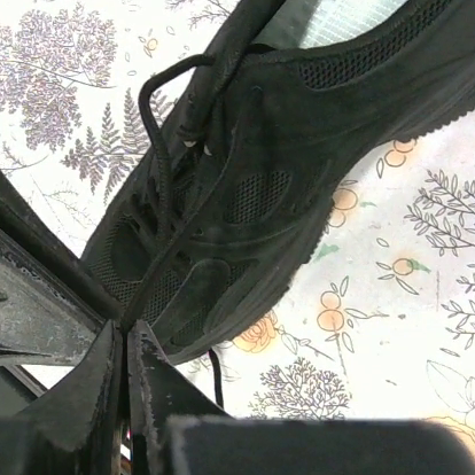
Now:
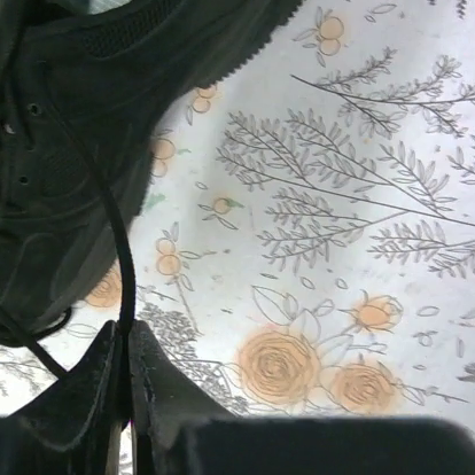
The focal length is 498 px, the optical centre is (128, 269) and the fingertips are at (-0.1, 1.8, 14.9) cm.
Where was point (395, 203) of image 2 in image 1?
out of view
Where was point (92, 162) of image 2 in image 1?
[281, 194]
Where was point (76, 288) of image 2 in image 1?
[229, 325]
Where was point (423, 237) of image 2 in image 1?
out of view
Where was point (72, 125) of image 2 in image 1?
[272, 153]
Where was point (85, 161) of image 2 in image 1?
[275, 192]
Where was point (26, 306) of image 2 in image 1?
[179, 333]
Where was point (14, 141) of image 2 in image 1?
[210, 163]
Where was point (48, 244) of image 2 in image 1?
[216, 272]
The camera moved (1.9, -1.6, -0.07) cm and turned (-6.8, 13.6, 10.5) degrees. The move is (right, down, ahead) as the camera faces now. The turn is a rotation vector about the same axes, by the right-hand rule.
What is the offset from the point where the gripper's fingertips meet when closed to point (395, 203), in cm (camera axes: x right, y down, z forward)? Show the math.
Same point in image 1: out of view, so can't triangulate
Depth by eye ≈ 22.6 cm
Right of the camera = (x − centre x) × depth ÷ focal length = (395 − 128) × 22.6 ÷ 498 = 12.1 cm
Down from the camera = (y − centre y) × depth ÷ focal length = (203 − 269) × 22.6 ÷ 498 = -3.0 cm
From the fingertips = (right, down, depth) − fingertips = (12.1, -3.0, 22.6) − (-0.1, 1.8, 14.9) = (12.2, -4.8, 7.7) cm
If I closed now, would that point be between the fingertips? no
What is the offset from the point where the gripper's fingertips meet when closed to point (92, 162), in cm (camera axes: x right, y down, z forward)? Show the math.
Same point in image 1: (281, 194)
Lens distortion: small
Corrected for the turn = (281, 194) rotated by (6.8, -13.6, -10.5) degrees = (140, 121)
Shift in x = 140 − 92 = 48 px
Pixels from centre = 140 − 128 = 12 px
Depth = (focal length × move right − pixels from centre × move ahead) ÷ shift = (498 × 1.9 − 12 × (-0.07)) ÷ 48 = (946.2 − (-0.84)) ÷ 48 = 947.04 ÷ 48 = 19.7 cm
Right of the camera = (x − centre x) × depth ÷ focal length = (92 − 128) × 19.7 ÷ 498 = -1.4 cm
Down from the camera = (y − centre y) × depth ÷ focal length = (162 − 269) × 19.7 ÷ 498 = -4.2 cm
From the fingertips = (right, down, depth) − fingertips = (-1.4, -4.2, 19.7) − (-0.1, 1.8, 14.9) = (-1.3, -6.0, 4.8) cm
If I closed now, would that point be between the fingertips? no
